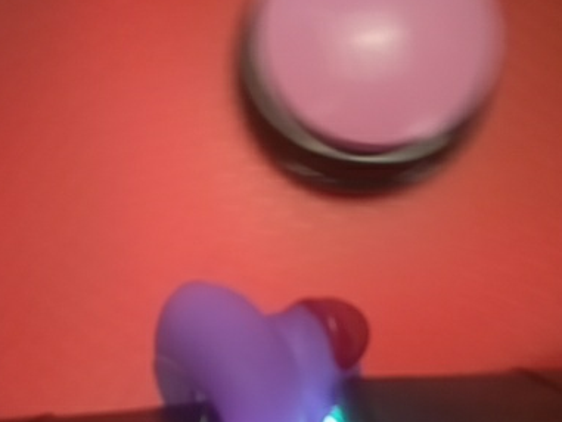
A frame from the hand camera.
**Question:** the depth at point (550, 294)?
**Answer:** The camera is 17.6 centimeters from point (550, 294).

**Question:** Estimate how far point (466, 192) lies from point (279, 179) in the physical scene.
**Answer:** About 7.0 centimeters apart.

**Question:** Point (462, 0) further away than point (466, 192)? Answer yes or no.
**Answer:** No

**Question:** How far from the camera would you say point (401, 109) is?
**Answer:** Its depth is about 15.3 centimeters.

**Question:** If I drew a straight line from point (429, 80) to point (462, 0), how long would it be?
**Answer:** I'd say 2.8 centimeters.

